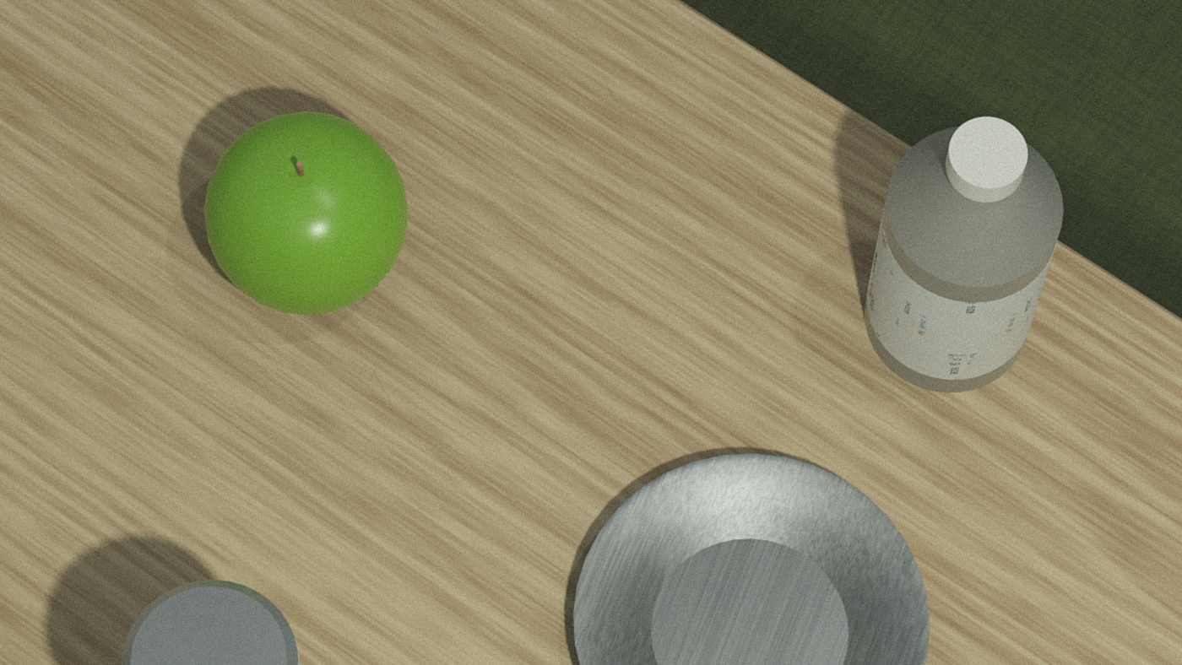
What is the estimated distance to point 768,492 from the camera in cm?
157.6

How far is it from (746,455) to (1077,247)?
111.3cm

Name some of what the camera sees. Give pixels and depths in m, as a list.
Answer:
- bottle (962, 256): 1.497 m

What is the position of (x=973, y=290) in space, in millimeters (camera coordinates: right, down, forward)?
(149, -16, 1507)

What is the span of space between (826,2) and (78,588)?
1254 millimetres

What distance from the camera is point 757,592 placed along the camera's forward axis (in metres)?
1.570

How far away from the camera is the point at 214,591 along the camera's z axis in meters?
1.443

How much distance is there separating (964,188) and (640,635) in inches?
9.12

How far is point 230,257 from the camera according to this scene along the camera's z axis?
1571 millimetres

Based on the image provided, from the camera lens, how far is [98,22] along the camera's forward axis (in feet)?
5.474

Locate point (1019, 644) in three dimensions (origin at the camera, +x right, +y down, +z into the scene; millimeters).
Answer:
(173, 126, 1567)

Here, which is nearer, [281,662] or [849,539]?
[281,662]

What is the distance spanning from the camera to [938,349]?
1.567 metres

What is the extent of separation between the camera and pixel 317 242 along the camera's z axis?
155.5cm

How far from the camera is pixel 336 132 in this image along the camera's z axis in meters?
1.573

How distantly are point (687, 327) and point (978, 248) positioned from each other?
0.551ft

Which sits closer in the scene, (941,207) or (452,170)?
(941,207)

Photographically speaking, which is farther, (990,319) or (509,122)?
(509,122)
